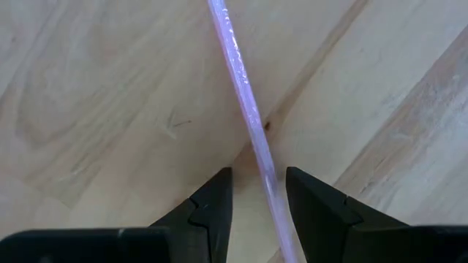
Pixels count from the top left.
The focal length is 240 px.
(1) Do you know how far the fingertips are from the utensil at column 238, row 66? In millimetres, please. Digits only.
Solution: 50
